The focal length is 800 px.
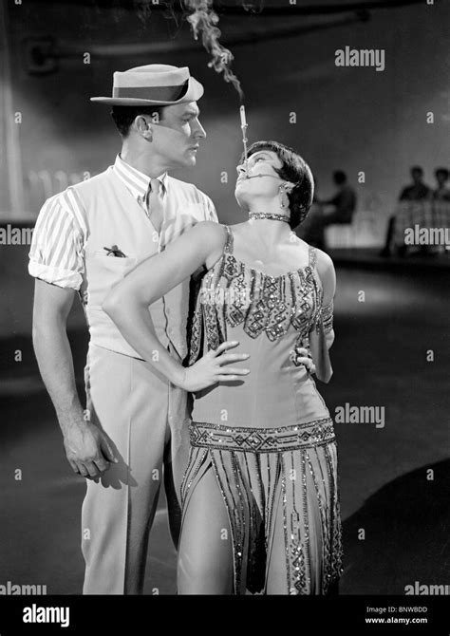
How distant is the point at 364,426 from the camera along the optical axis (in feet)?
10.7

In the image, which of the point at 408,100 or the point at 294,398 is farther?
the point at 408,100

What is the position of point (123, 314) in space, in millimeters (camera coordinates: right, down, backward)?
(-310, -10, -2463)

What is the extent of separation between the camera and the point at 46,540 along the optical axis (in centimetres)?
320

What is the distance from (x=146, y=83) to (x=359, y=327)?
1.27 metres

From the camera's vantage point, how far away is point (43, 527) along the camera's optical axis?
3.19 m

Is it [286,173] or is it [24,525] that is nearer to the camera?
[286,173]

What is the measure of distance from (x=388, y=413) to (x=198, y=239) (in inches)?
50.2

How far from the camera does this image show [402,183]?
324 centimetres

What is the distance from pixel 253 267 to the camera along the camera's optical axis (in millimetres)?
2412

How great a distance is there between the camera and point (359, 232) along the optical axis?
3.24 m

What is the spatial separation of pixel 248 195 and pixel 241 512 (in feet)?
3.16

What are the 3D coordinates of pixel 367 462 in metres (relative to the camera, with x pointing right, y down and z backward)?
(0.58, 0.59, -3.26)

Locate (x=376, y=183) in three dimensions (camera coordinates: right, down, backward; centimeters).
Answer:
(61, -54, -323)

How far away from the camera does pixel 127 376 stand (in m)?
2.66

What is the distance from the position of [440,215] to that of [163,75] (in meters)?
1.28

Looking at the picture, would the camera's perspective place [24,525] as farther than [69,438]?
Yes

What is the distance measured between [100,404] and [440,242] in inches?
60.7

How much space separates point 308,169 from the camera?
8.39ft

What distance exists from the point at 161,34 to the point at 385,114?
0.94 meters

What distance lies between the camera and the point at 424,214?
3254 mm
